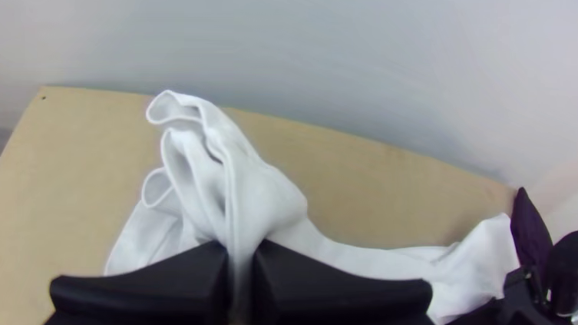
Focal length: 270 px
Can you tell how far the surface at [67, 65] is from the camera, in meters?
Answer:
0.272 meters.
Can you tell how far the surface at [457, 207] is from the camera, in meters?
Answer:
0.404 meters.
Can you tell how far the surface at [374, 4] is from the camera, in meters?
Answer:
0.266 meters.
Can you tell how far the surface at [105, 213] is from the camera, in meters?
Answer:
0.230 meters.
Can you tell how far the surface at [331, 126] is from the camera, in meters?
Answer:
0.433 meters.
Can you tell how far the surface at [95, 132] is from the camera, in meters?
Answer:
0.273 meters.
